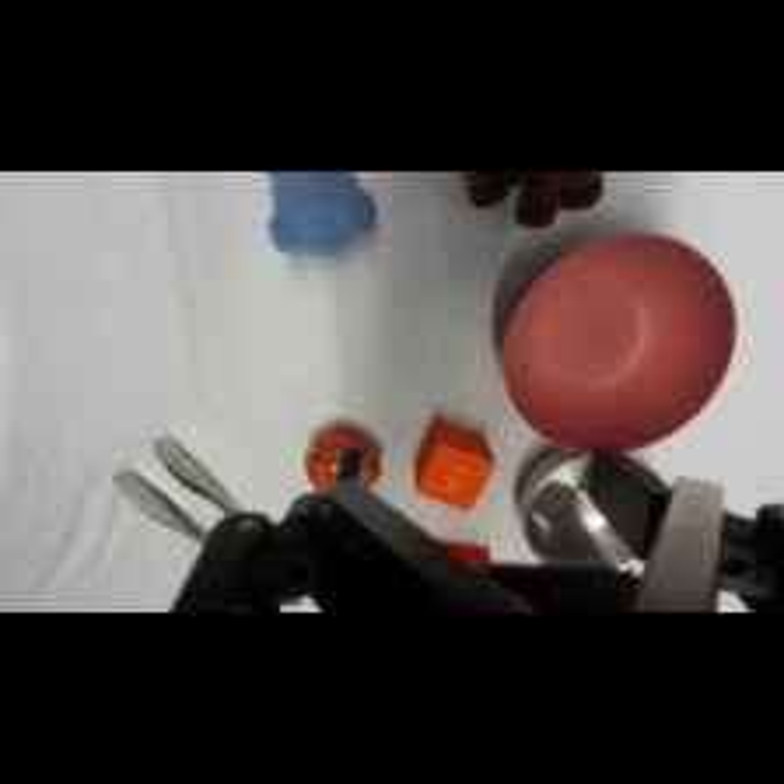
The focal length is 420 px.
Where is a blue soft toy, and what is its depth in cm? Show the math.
Location: (316, 215)
Edge pixels: (278, 213), (376, 213)
Size in the image = 376 − 278 = 98 px
True size ≈ 7.0 cm
Distance from the camera = focal length × true size ÷ size in the image = 420 × 7.0 ÷ 98 = 30.0 cm
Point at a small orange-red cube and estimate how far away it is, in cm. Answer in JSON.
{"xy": [456, 467], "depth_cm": 38.1}
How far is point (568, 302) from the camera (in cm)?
37.1
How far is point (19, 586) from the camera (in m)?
0.495
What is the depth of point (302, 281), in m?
0.375
